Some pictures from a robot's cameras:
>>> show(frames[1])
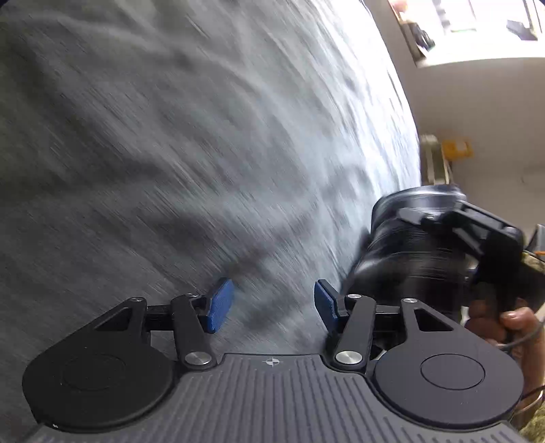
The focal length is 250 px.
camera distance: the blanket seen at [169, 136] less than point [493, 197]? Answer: Yep.
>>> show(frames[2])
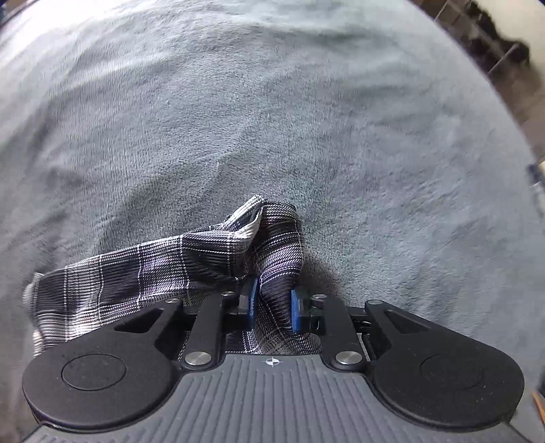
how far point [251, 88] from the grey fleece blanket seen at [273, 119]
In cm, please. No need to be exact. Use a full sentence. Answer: distance from point [251, 88] to the grey fleece blanket seen at [273, 119] is roughly 5cm
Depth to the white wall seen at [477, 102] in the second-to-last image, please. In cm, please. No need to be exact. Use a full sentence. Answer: The z-distance from the camera to the white wall seen at [477, 102] in the second-to-last image is 134cm.
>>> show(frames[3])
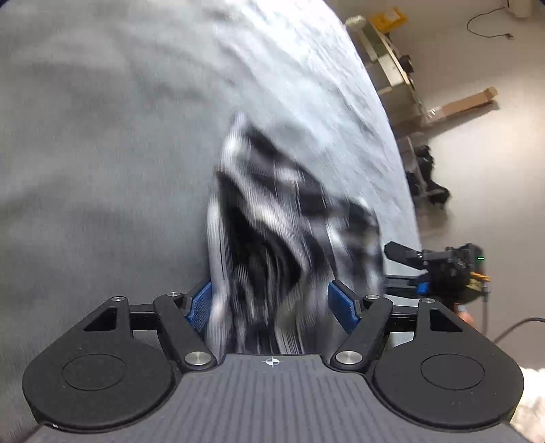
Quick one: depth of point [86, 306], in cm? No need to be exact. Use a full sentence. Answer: In camera coordinates, point [86, 306] has a depth of 10cm.
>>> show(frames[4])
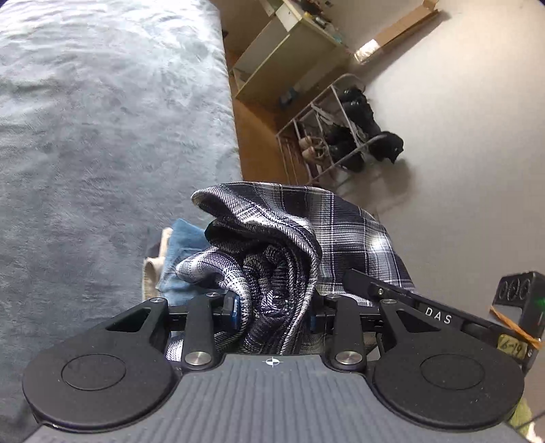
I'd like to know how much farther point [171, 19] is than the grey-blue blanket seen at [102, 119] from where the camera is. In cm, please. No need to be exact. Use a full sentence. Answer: In this image, point [171, 19] is behind the grey-blue blanket seen at [102, 119] by roughly 23cm.
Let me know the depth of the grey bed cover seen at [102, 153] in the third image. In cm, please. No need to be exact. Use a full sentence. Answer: From where the picture was taken, the grey bed cover seen at [102, 153] in the third image is about 12cm away.
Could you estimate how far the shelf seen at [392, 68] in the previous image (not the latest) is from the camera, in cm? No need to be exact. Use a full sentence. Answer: The shelf seen at [392, 68] in the previous image (not the latest) has a depth from the camera of 132cm.
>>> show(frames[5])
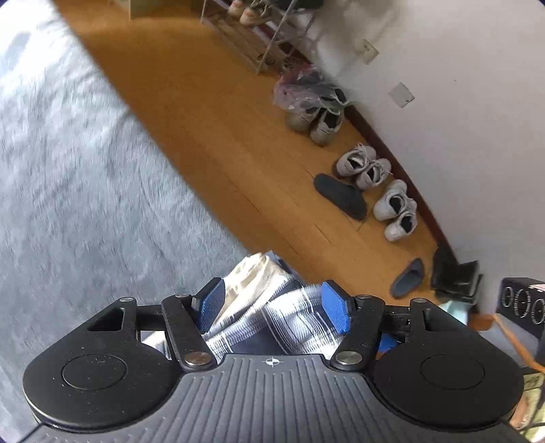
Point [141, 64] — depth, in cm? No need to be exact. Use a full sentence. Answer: In camera coordinates, point [141, 64] has a depth of 76cm.
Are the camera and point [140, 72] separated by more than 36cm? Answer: Yep.
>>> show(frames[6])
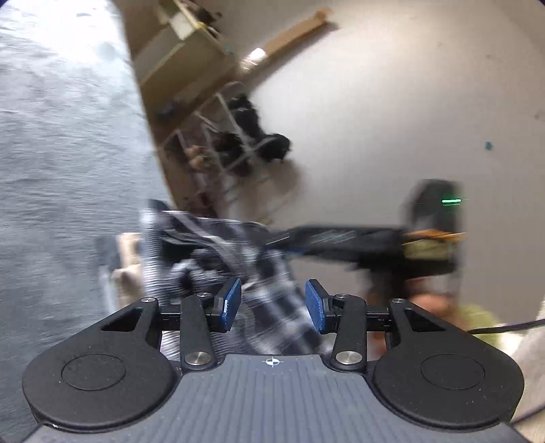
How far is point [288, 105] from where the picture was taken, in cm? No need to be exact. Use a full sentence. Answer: In camera coordinates, point [288, 105] has a depth of 128cm.
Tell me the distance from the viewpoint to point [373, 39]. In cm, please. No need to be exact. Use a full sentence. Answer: The camera depth at point [373, 39] is 110cm.
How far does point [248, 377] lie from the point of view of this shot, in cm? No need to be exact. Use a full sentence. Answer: The depth of point [248, 377] is 6cm.
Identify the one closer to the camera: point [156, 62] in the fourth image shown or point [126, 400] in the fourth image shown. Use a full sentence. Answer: Out of point [156, 62] in the fourth image shown and point [126, 400] in the fourth image shown, closest to the camera is point [126, 400] in the fourth image shown.
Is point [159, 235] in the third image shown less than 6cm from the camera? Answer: Nope.
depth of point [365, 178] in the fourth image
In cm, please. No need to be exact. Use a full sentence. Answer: Point [365, 178] in the fourth image appears at a camera distance of 127cm.
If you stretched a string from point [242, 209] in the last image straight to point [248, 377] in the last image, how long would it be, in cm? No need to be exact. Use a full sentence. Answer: distance from point [242, 209] in the last image to point [248, 377] in the last image is roughly 136cm
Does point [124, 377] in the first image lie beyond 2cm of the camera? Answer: Yep.
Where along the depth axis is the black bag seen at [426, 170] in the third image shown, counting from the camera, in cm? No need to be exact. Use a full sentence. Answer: The black bag seen at [426, 170] in the third image shown lies at roughly 141cm from the camera.
